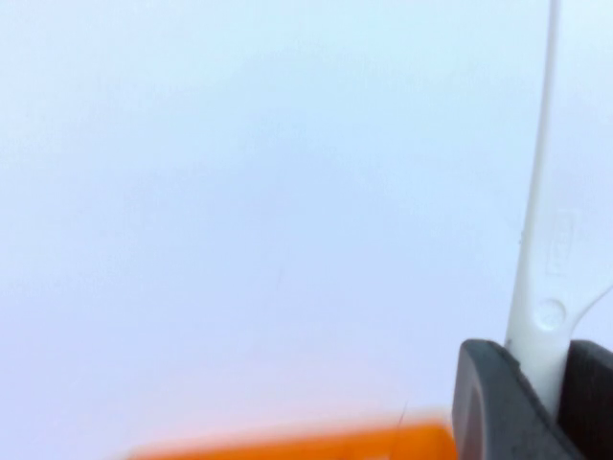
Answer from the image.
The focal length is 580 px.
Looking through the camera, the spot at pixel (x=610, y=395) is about 95 mm away.
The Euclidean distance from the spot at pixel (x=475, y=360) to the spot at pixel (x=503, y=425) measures 23 mm.
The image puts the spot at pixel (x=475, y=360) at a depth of 102 mm.
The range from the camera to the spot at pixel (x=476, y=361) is 101 mm.
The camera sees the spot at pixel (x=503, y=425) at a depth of 80 mm.
